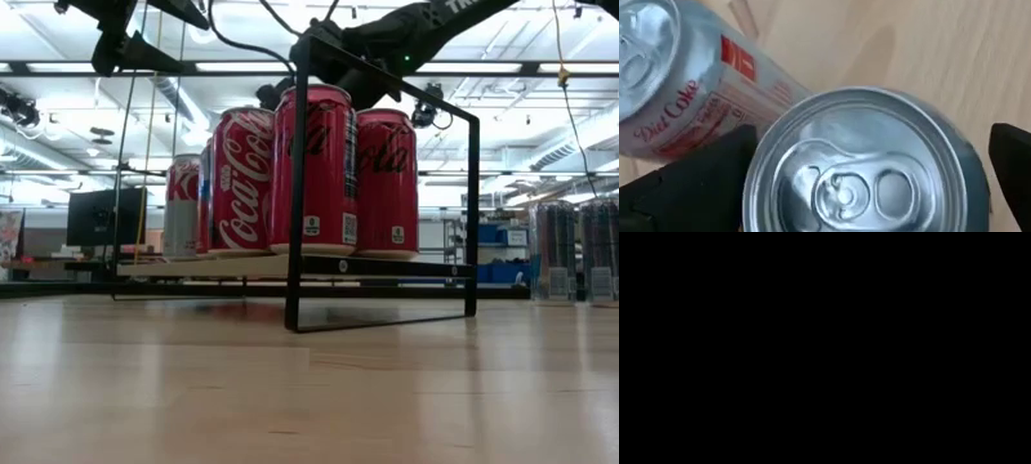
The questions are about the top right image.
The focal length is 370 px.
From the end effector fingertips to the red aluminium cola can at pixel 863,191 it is 2.8 cm.
